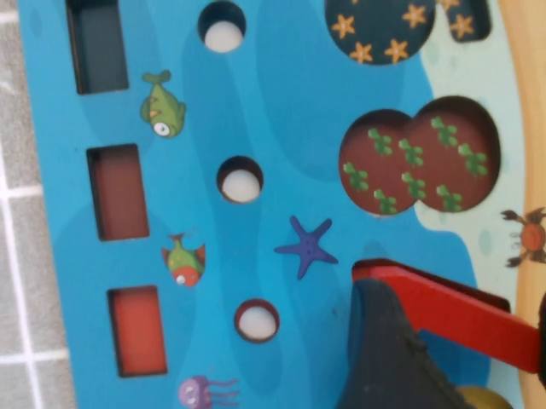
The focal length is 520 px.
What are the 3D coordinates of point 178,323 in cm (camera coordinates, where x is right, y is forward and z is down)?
(-2.5, 13.6, 3.0)

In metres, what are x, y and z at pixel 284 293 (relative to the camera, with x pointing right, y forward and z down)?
(0.002, 0.133, 0.022)

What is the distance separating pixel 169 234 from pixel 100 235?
19 mm

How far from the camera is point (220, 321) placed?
0.14 meters

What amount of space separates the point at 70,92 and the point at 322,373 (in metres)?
0.10

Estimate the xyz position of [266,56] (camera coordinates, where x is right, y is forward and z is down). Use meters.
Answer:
(-0.002, 0.128, -0.038)

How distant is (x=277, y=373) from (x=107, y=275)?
0.168 feet

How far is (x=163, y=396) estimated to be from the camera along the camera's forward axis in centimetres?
13.8

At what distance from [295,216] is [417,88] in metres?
0.04

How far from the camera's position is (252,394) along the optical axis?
5.34 inches

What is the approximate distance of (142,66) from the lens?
130mm

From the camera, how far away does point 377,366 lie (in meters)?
0.08

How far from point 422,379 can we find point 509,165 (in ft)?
0.24

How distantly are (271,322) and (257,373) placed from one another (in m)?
0.01

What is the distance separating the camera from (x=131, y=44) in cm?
13.0

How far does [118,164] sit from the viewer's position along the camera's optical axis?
0.442 feet

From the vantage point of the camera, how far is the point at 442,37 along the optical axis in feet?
0.41

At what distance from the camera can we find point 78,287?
13.7cm
